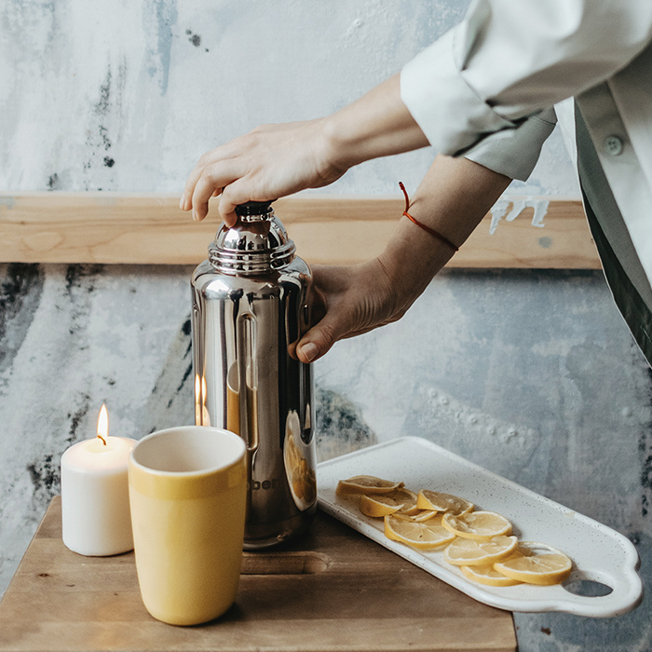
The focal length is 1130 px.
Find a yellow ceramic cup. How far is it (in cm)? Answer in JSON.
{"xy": [188, 521], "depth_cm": 82.7}
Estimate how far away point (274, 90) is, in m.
1.279
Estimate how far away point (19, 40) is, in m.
1.259
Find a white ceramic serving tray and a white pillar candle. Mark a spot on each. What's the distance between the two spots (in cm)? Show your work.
White ceramic serving tray: pixel (508, 501), depth: about 101.4 cm
White pillar candle: pixel (97, 494), depth: about 92.7 cm
Difference in the image plane: about 35.2 cm
Depth difference = 101.4 - 92.7 = 8.7 cm
Straight-line distance = sqrt(difference in the image plane^2 + depth difference^2) = sqrt(35.2^2 + 8.7^2) = 36.3 cm
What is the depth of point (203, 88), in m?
1.278
